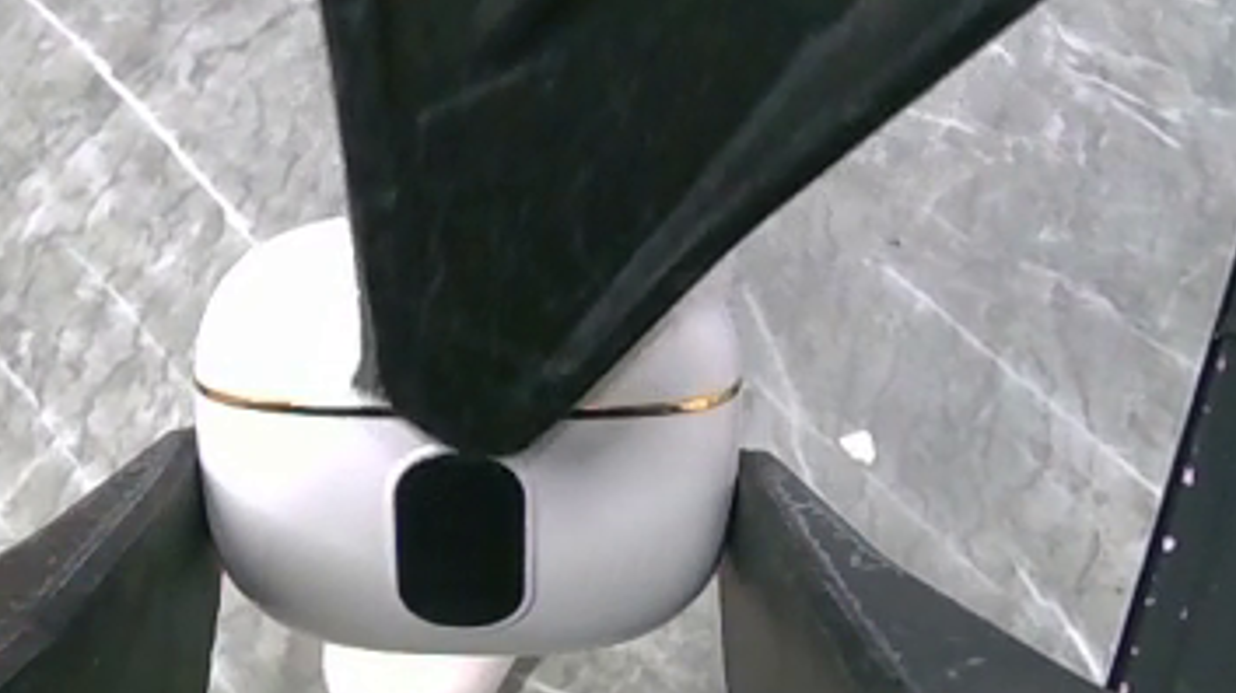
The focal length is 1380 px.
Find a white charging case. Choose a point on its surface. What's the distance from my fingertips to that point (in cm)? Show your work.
Where the fingertips would meet: pixel (483, 476), depth ≈ 14.9 cm
White charging case: pixel (596, 530), depth ≈ 12.9 cm
Forward = object depth - fingertip depth = 12.9 - 14.9 = -2.0 cm
Right of the fingertips ≈ 1.1 cm
Down from the fingertips ≈ 0.3 cm
Distance = √(forward² + right² + down²) = √((-2.0)² + 1.1² + 0.3²) = 2.3 cm
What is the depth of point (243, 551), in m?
0.13
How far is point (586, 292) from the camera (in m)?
0.10
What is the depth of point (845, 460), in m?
0.35
